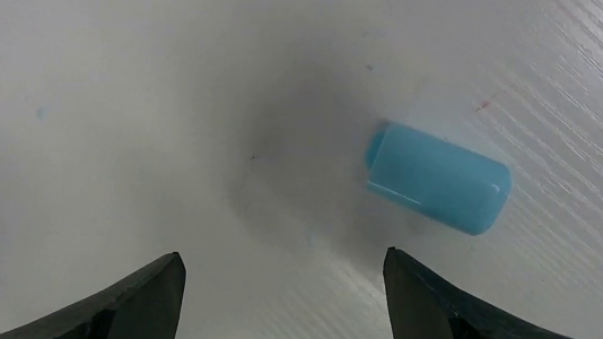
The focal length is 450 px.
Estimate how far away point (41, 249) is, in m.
0.227
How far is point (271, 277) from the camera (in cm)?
18.2
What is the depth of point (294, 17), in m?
0.150
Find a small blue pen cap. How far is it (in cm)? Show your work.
Location: (428, 174)
Opposite edges: (367, 149), (502, 206)
Apparent size = sqrt((502 - 367)^2 + (206 - 149)^2) = 147 px
Actual size: about 4.7 cm
Depth = focal length * actual size / apparent size = 450 * 4.7 / 147 = 14.4 cm
